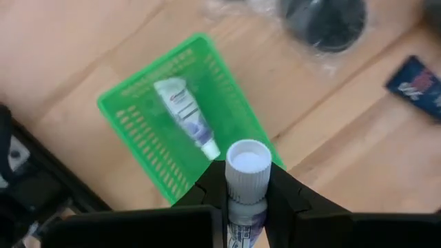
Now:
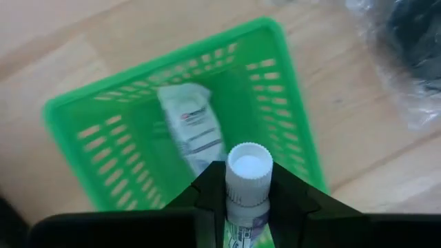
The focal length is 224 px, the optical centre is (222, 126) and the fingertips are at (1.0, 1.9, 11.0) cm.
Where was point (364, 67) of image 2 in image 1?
[281, 46]
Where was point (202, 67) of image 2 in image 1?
[176, 67]
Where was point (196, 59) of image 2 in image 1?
[170, 62]
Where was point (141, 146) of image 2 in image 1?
[150, 123]
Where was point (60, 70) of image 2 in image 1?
[95, 86]
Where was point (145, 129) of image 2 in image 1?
[151, 112]
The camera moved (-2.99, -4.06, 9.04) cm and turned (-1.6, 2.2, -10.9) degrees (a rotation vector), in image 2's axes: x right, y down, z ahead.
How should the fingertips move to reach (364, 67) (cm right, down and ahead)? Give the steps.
In image 1: (281, 46)
Lens distortion: small
Without the rotation = (281, 46) rotated by (1.6, -2.2, 10.9) degrees = (287, 52)
Shift in x = 287 - 364 = -77 px
Pixels from centre = 287 - 222 = 65 px
Depth = (focal length * move right - pixels from centre * move ahead) / shift = (224 * (-2.99) - 65 * 9.04) / (-77) = (-669.76 - 587.6) / (-77) = -1257.36 / (-77) = 16.3 cm
Right of the camera = (x - centre x) * depth / focal length = (364 - 222) * 16.3 / 224 = 10.3 cm
Down from the camera = (y - centre y) * depth / focal length = (67 - 126) * 16.3 / 224 = -4.3 cm
From the fingertips = (right, down, depth) - fingertips = (10.3, -4.3, 16.3) - (1.0, 1.9, 11.0) = (9.3, -6.2, 5.3) cm
Between the fingers? no
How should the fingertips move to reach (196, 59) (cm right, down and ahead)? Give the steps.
In image 1: (170, 62)
Lens distortion: small
Without the rotation = (170, 62) rotated by (1.6, -2.2, 10.9) degrees = (174, 45)
Shift in x = 174 - 196 = -22 px
Pixels from centre = 174 - 222 = -48 px
Depth = (focal length * move right - pixels from centre * move ahead) / shift = (224 * (-2.99) - (-48) * 9.04) / (-22) = (-669.76 - (-433.92)) / (-22) = -235.84 / (-22) = 10.7 cm
Right of the camera = (x - centre x) * depth / focal length = (196 - 222) * 10.7 / 224 = -1.2 cm
Down from the camera = (y - centre y) * depth / focal length = (59 - 126) * 10.7 / 224 = -3.2 cm
From the fingertips = (right, down, depth) - fingertips = (-1.2, -3.2, 10.7) - (1.0, 1.9, 11.0) = (-2.2, -5.1, -0.3) cm
Between the fingers? no
